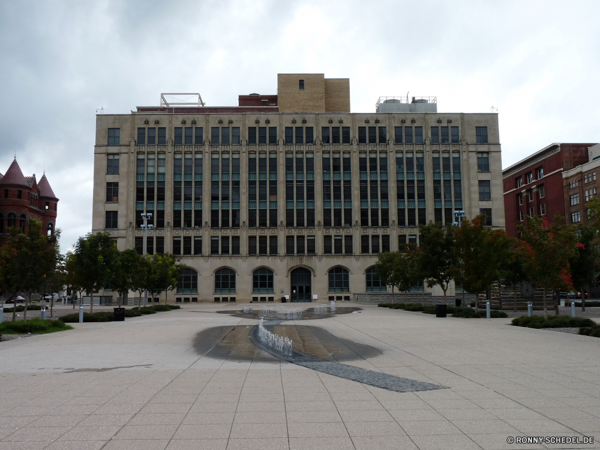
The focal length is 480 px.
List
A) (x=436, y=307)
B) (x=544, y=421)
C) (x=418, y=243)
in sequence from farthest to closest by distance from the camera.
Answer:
(x=418, y=243)
(x=436, y=307)
(x=544, y=421)

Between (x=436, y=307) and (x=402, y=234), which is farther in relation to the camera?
(x=402, y=234)

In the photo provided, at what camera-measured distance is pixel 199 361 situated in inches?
502

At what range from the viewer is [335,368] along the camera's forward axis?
11430mm

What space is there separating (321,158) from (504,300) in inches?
1416

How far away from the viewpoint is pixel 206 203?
68375 millimetres

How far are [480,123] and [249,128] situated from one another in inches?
1342

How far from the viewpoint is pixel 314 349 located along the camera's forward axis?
50.3 ft

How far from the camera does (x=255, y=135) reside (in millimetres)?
70250

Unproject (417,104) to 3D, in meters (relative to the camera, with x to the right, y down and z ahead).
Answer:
(18.62, -19.00, 76.00)

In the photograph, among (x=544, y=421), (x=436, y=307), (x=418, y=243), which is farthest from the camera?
(x=418, y=243)

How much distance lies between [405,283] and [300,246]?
2439cm

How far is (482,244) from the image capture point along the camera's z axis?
30922 mm

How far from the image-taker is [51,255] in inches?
1041

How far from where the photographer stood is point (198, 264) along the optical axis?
67.1 m

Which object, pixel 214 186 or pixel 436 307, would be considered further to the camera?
pixel 214 186

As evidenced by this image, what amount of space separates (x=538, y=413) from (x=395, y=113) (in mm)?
67383

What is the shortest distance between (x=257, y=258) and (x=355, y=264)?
13778mm

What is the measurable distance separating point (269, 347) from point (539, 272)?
15.7m

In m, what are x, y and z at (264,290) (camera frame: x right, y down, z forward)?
(-4.92, 9.21, 67.44)

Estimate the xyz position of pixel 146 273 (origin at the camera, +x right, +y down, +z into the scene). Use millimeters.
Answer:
(-12233, 3887, 38250)

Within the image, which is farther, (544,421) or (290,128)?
(290,128)

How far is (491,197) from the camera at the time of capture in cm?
7006
